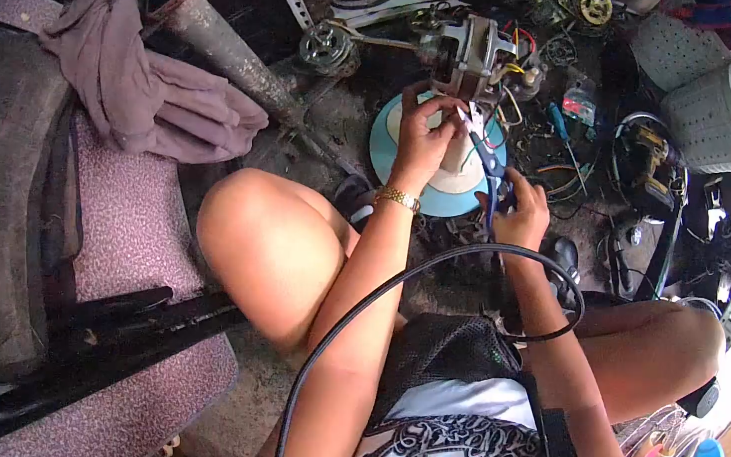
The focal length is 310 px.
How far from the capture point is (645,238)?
59.9 cm

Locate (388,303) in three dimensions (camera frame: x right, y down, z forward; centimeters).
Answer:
(2.4, 7.8, 31.7)

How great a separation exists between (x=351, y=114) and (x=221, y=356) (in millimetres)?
606

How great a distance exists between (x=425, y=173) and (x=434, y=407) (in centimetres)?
26.4

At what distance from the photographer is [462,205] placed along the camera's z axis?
2.082 ft

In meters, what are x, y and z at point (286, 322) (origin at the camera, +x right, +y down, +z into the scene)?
(-0.083, 0.095, 0.298)

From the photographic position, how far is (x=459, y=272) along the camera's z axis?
66.9 cm

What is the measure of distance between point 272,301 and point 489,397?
257mm

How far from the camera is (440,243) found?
2.136 feet

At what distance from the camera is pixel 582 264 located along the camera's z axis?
2.092 feet

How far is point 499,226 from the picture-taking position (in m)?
0.390

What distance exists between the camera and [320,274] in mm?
319

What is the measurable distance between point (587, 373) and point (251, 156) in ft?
2.658

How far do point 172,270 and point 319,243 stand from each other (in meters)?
0.213

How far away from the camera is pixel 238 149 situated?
1.578ft

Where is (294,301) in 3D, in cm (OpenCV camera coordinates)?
(-7.3, 7.3, 29.8)

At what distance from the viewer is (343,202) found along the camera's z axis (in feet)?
2.326
